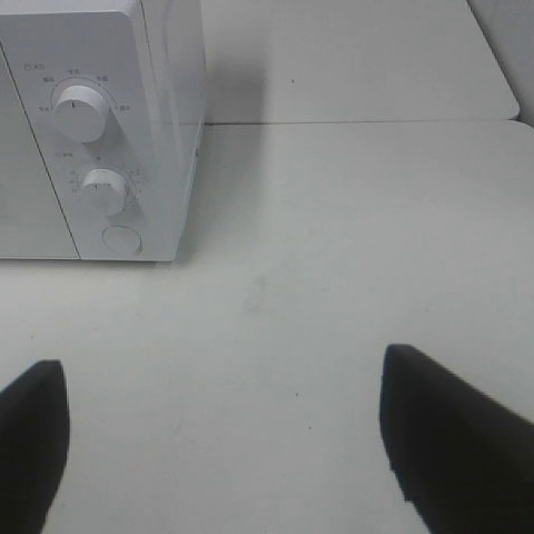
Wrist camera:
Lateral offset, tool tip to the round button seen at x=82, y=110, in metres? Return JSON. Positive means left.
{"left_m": 0.086}

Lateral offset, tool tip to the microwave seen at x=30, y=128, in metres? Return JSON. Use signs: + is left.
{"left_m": 0.133}

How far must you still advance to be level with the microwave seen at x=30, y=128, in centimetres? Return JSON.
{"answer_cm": 32.9}

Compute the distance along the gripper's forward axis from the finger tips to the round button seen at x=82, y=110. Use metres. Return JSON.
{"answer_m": 0.295}

